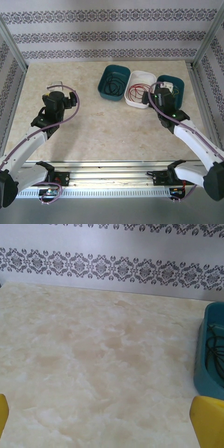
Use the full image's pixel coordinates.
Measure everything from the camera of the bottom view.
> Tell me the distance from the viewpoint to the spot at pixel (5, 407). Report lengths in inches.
3.5
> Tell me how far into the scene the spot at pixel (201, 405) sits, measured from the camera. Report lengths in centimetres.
8.9
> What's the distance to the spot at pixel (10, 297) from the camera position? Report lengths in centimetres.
49.7
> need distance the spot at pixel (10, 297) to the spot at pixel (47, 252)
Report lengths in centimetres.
16.1
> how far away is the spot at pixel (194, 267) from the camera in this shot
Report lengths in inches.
19.2
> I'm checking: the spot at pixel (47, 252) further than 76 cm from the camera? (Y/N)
N
